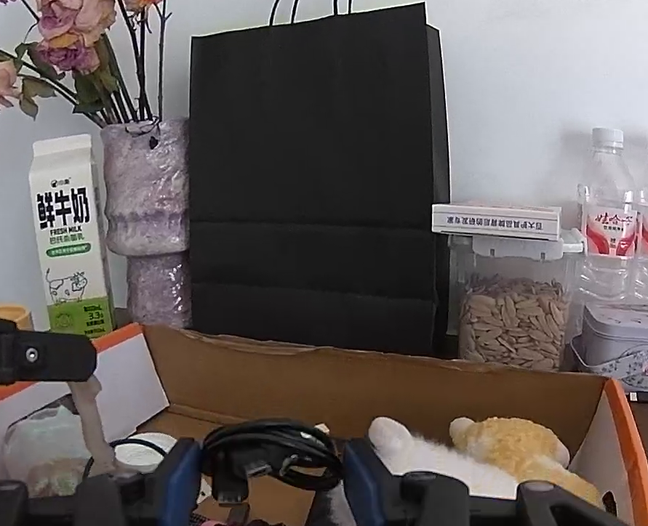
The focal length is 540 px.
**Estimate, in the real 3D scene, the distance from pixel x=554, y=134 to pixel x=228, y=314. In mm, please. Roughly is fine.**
About 391 millimeters.

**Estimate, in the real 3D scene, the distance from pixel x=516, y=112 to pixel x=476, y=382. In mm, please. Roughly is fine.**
About 341 millimeters.

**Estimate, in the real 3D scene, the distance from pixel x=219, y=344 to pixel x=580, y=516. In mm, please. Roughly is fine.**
About 313 millimeters.

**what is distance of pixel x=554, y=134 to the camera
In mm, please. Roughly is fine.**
About 518 millimeters.

